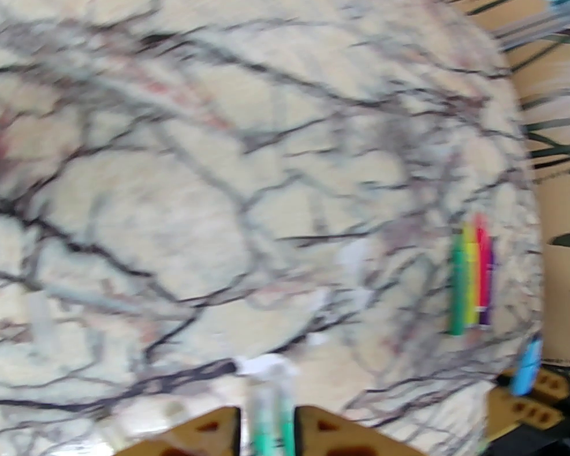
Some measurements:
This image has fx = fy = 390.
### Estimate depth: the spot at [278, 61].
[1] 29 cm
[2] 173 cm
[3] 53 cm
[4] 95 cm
1

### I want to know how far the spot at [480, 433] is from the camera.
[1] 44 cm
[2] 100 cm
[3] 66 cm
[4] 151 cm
1

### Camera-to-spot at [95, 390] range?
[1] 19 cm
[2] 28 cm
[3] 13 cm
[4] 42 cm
1

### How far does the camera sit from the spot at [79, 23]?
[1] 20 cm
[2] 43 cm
1

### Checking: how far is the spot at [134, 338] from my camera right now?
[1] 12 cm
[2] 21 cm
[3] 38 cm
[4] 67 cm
2

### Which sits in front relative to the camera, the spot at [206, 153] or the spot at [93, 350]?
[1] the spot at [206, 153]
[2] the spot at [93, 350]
2

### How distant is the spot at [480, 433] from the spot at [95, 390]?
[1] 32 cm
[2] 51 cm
2

